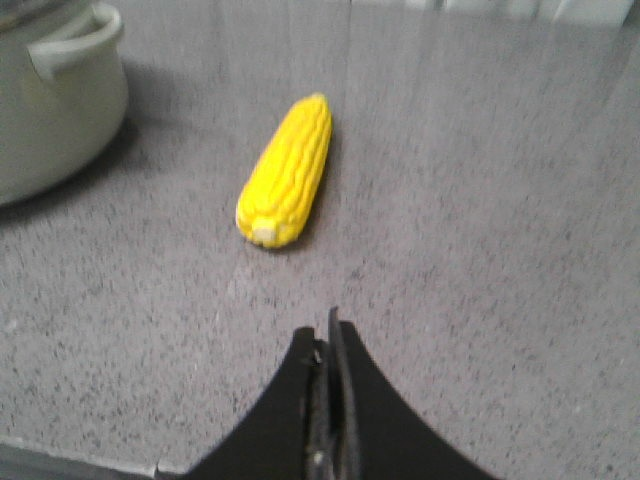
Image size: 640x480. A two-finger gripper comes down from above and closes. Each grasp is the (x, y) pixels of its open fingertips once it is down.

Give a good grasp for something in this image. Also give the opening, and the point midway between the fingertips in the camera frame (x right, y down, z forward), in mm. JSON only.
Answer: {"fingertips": [[247, 163], [346, 176]], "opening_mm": 81, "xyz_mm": [-17, -47, 400]}

